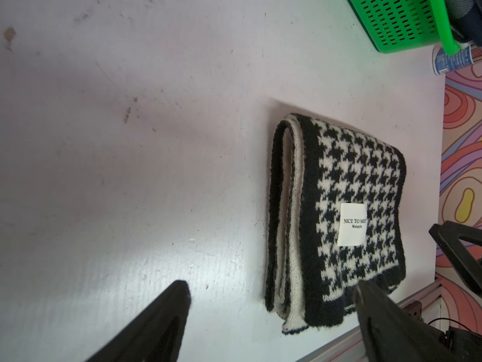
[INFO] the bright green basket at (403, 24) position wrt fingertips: Right by 179 mm; up by 138 mm; forward by 266 mm
